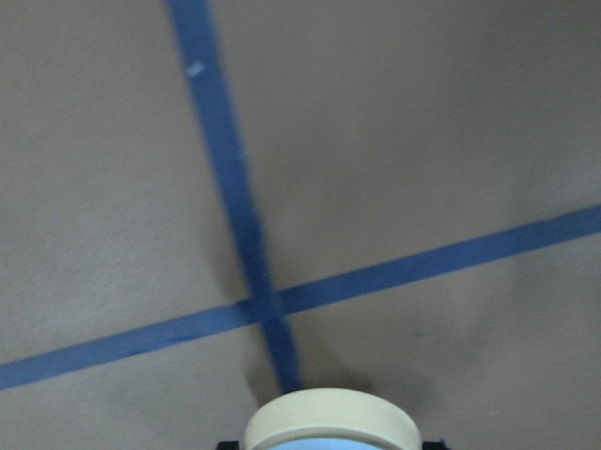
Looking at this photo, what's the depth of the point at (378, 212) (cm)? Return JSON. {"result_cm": 16.3}
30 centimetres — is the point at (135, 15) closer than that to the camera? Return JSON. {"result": true}
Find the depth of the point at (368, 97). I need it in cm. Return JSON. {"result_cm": 15.0}
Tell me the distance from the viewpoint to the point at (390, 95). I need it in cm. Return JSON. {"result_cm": 15.0}
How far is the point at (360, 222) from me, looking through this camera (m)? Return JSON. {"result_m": 0.163}
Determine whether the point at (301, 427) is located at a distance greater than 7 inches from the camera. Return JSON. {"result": false}
